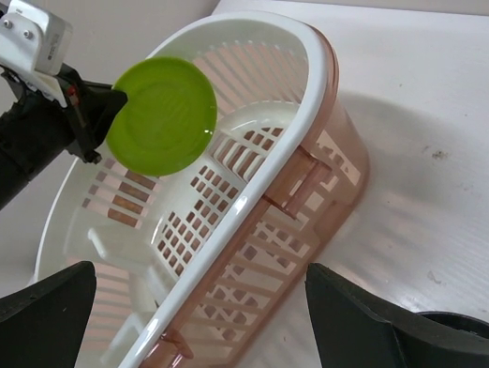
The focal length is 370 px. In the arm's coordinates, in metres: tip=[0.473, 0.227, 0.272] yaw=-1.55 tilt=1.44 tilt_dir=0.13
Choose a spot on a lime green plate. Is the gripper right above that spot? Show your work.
Lime green plate: pixel (162, 130)
Spot straight below the gripper: (394, 357)
Offset right in the image ≈ -0.183 m
Offset up in the image ≈ 0.281 m
Image right, in the arm's axes = (cos(yaw), sin(yaw)) = (cos(-1.55), sin(-1.55)) = (0.021, -1.000)
Image up, in the arm's axes = (-sin(yaw), cos(yaw)) = (1.000, 0.021)
Move = offset right × image right + offset up × image up = -0.183 × (0.021, -1.000) + 0.281 × (1.000, 0.021) = (0.277, 0.189) m
Goal = tip + move = (0.473, 0.227) + (0.277, 0.189) = (0.750, 0.416) m
Length of the move = √(0.277² + 0.189²) = 0.335 m
Lined up (within 0.02 m)? 0.335 ≥ 0.02, so no
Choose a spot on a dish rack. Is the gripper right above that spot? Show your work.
Dish rack: pixel (193, 277)
Spot straight below the gripper: (394, 357)
Offset right in the image ≈ -0.083 m
Offset up in the image ≈ 0.044 m
Image right, in the arm's axes = (cos(yaw), sin(yaw)) = (cos(-1.55), sin(-1.55)) = (0.021, -1.000)
Image up, in the arm's axes = (-sin(yaw), cos(yaw)) = (1.000, 0.021)
Move = offset right × image right + offset up × image up = -0.083 × (0.021, -1.000) + 0.044 × (1.000, 0.021) = (0.042, 0.084) m
Goal = tip + move = (0.473, 0.227) + (0.042, 0.084) = (0.515, 0.311) m
Length of the move = √(0.042² + 0.084²) = 0.094 m
Lined up (within 0.02 m)? 0.094 ≥ 0.02, so no
